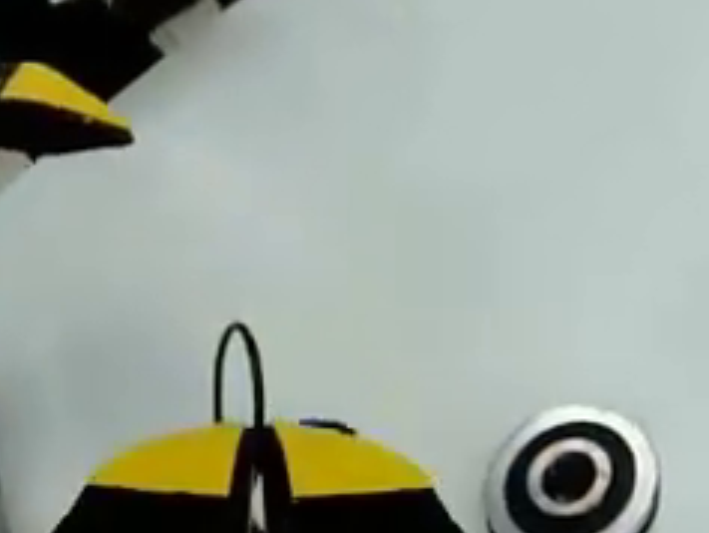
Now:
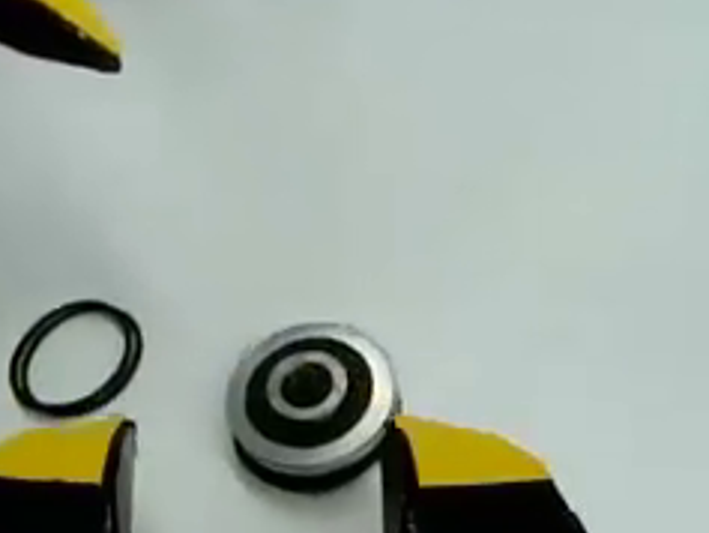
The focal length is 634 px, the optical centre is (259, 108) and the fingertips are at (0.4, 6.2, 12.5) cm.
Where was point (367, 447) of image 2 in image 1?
[638, 526]
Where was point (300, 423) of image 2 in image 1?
[569, 518]
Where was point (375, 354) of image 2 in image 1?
[630, 428]
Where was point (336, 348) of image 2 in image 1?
[590, 431]
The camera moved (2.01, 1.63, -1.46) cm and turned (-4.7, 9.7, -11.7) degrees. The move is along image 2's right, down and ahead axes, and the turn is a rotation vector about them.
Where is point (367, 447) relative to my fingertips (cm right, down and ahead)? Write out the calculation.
Match in image 1: (638, 526)
Lens distortion: too large to triangulate
Depth ≈ 13.0 cm
Right of the camera ≈ 2.5 cm
Down from the camera ≈ 7.8 cm
From the fingertips = (right, down, depth) - fingertips = (2.5, 7.8, 13.0) - (0.4, 6.2, 12.5) = (2.1, 1.6, 0.5) cm
Between the fingers? maybe
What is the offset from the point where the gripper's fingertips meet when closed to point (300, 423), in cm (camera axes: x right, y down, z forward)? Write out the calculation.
Match in image 1: (569, 518)
Lens distortion: too large to triangulate
Depth ≈ 13.4 cm
Right of the camera ≈ 0.9 cm
Down from the camera ≈ 7.3 cm
From the fingertips = (right, down, depth) - fingertips = (0.9, 7.3, 13.4) - (0.4, 6.2, 12.5) = (0.5, 1.1, 0.9) cm
Between the fingers? maybe
